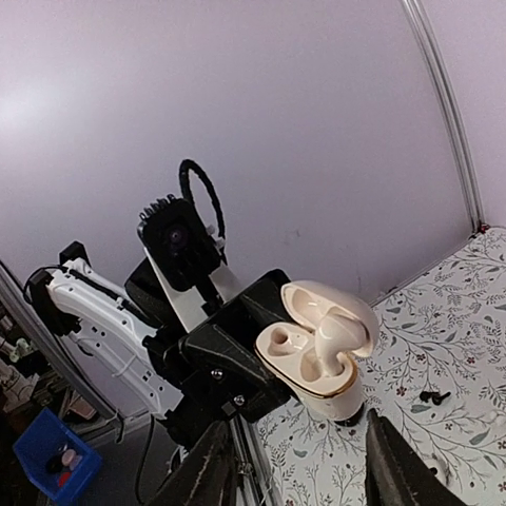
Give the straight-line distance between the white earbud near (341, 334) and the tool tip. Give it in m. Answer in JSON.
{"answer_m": 0.042}

